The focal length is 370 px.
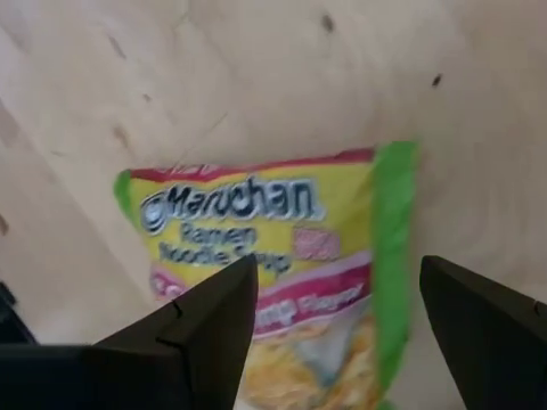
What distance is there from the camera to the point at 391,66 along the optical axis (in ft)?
0.431

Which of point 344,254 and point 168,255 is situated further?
point 168,255

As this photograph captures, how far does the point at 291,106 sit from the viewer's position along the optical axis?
6.12 inches

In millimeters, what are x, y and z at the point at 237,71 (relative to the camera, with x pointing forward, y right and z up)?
(162, -15, 58)

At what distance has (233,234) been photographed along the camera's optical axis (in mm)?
146

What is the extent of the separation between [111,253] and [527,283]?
237mm

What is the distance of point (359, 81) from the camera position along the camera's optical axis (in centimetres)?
13.8

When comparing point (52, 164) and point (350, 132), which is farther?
point (52, 164)

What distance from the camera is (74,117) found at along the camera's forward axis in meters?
0.224

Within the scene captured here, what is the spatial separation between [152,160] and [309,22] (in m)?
0.112

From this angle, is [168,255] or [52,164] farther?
[52,164]

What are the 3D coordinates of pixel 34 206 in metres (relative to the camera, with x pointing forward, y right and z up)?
(0.280, -0.172, -0.001)

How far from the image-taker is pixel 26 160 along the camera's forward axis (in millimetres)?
263

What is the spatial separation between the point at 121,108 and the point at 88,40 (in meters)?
0.037

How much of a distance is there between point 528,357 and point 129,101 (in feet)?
0.655

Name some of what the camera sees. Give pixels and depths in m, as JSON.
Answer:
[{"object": "wooden table", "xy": [529, 125], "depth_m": 0.116}, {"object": "noodle packet", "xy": [277, 279], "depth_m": 0.137}]

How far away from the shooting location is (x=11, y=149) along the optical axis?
0.267 metres

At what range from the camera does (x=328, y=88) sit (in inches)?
5.71
